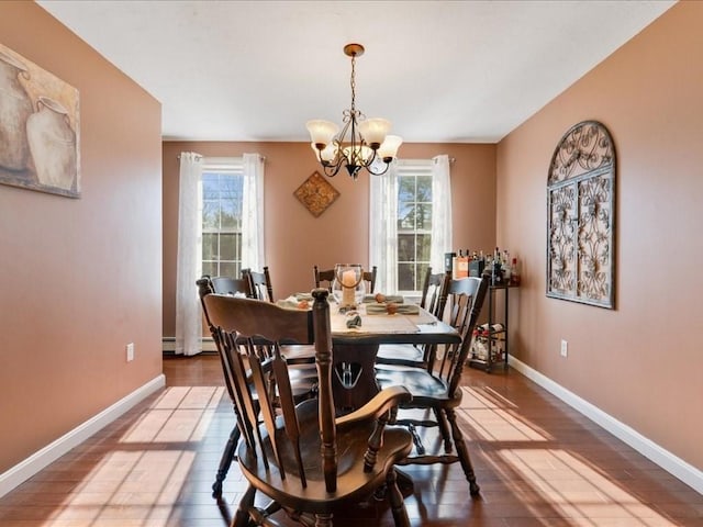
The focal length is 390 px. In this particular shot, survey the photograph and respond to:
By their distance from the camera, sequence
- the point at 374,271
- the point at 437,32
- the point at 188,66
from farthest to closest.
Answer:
the point at 374,271 > the point at 188,66 > the point at 437,32

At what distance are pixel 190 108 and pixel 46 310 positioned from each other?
212cm

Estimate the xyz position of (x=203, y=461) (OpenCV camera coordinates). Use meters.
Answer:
(-0.79, 1.06, 2.09)

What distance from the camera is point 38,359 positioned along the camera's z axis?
2031mm

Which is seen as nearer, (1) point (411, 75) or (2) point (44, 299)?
(2) point (44, 299)

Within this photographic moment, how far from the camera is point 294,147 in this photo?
14.3 feet

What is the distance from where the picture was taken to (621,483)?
6.20ft

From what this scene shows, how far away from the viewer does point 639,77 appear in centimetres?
228

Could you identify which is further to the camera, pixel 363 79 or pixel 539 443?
pixel 363 79

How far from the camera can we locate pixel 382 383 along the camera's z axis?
6.23 feet

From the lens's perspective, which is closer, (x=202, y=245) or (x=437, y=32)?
(x=437, y=32)

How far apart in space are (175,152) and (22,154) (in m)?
2.57

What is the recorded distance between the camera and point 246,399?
3.66ft

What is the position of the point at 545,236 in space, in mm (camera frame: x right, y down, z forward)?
(1665, -231, 3344)

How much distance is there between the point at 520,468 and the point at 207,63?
3122 mm

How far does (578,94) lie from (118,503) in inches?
148

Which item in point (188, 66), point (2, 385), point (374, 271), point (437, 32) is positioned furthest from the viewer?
point (374, 271)

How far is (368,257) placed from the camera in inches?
172

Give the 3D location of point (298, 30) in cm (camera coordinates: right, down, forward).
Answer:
(-31, -136, 226)

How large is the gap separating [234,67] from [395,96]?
127 cm

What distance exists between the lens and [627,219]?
238 centimetres

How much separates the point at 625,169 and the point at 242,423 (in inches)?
102

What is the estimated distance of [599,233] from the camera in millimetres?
2643
